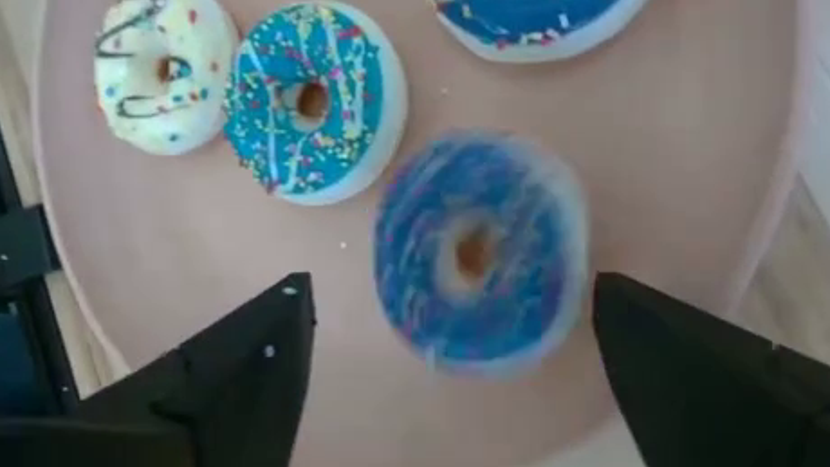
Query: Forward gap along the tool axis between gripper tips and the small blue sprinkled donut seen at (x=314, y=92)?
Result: Around 4.8 centimetres
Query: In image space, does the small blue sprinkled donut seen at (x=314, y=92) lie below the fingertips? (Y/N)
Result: N
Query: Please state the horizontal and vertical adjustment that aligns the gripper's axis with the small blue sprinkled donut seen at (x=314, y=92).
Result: 3.1 centimetres to the left, then 2.8 centimetres up
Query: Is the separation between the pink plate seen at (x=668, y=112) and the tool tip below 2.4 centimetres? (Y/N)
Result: N
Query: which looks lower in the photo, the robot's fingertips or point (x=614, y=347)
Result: Point (x=614, y=347)
